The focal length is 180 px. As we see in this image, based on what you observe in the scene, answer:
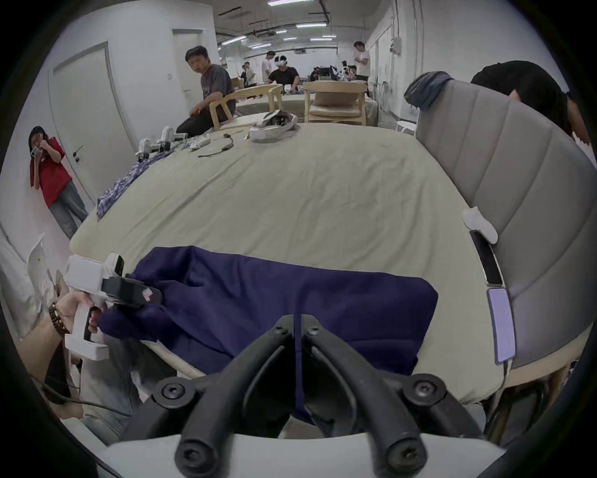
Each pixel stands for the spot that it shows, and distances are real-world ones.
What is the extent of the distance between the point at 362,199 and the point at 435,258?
0.707ft

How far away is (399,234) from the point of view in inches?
12.89

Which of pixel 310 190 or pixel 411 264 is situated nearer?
pixel 411 264

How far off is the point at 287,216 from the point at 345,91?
134.4 centimetres

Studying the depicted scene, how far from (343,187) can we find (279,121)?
0.534 metres

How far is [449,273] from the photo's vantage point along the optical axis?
25.9cm

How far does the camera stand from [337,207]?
38.9 cm

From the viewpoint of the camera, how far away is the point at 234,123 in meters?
1.184

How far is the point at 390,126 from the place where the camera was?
240.0cm

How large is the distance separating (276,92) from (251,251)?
53.60 inches

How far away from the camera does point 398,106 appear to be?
96.64 inches

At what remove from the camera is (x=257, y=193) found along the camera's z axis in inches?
17.47

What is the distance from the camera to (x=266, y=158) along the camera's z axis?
1.895 ft

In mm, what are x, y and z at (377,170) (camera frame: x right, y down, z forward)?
(246, -214, 488)

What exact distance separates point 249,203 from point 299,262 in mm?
209

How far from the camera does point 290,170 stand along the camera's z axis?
20.06 inches

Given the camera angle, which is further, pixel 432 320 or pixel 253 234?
pixel 253 234

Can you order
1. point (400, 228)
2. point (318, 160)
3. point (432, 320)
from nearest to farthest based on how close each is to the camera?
point (432, 320)
point (400, 228)
point (318, 160)

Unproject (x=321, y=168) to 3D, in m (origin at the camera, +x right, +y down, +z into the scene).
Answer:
(0.070, -0.213, 0.502)

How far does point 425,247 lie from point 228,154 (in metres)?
0.759

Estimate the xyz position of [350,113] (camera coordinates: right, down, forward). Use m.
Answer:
(0.460, -1.110, 1.257)

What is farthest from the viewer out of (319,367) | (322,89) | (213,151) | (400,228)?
(322,89)

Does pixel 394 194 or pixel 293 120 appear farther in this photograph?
pixel 293 120
